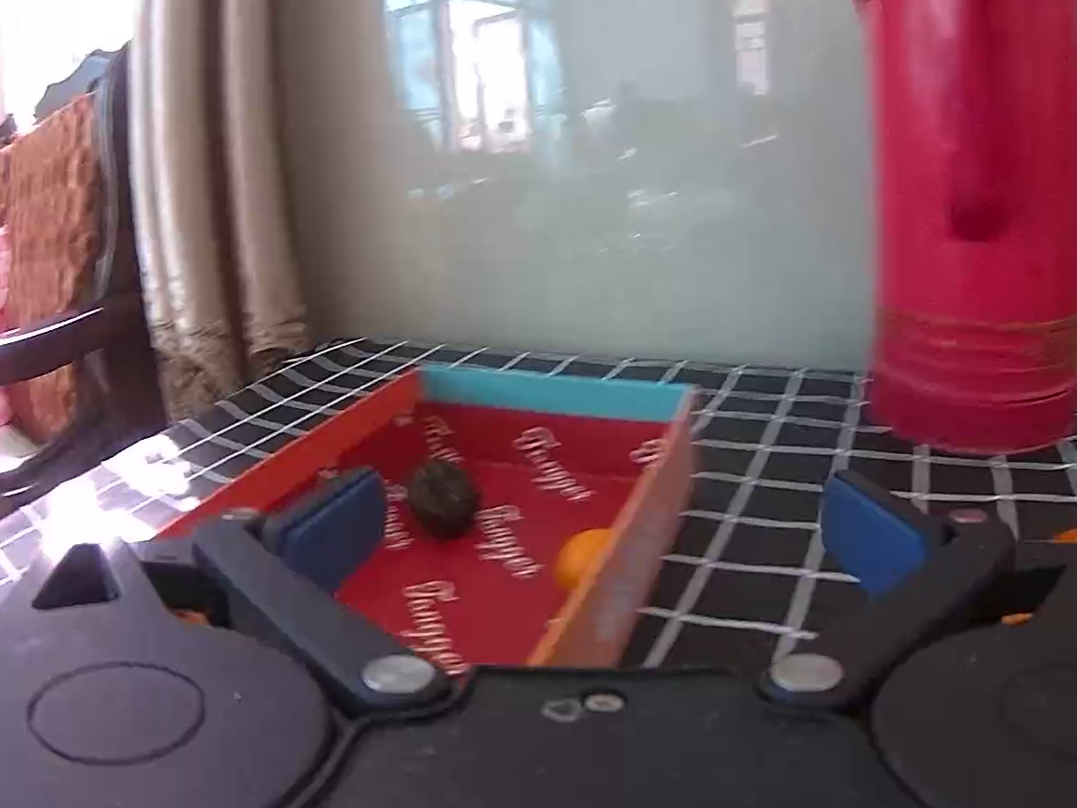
the dark wrinkled round fruit span across:
3.8 cm
